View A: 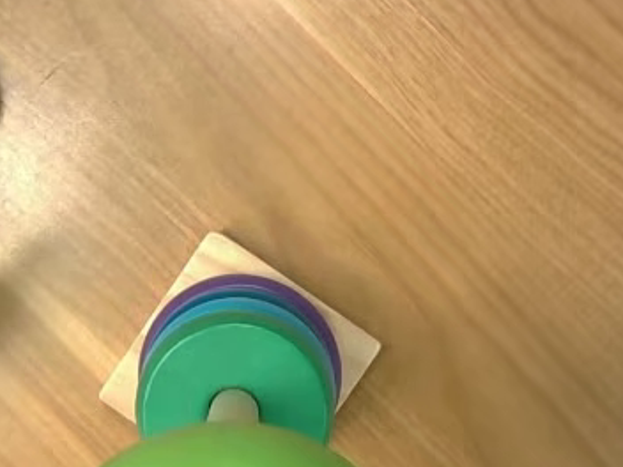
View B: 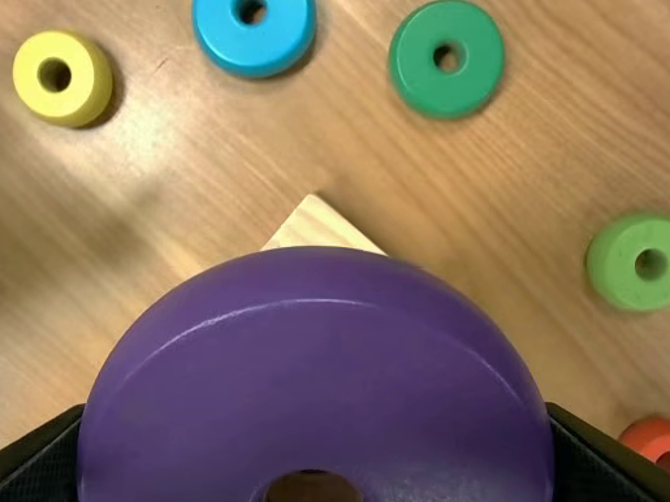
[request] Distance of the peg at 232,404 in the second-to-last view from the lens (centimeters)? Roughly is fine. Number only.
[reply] 20
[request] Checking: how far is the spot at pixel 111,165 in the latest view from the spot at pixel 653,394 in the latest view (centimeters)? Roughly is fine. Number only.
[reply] 34
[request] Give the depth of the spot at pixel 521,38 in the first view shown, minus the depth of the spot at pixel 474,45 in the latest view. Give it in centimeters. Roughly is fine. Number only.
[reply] 6
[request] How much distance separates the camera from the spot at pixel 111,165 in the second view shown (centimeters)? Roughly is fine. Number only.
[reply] 28
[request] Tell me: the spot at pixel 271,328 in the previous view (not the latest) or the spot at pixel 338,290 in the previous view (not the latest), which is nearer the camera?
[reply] spot at pixel 271,328 in the previous view (not the latest)
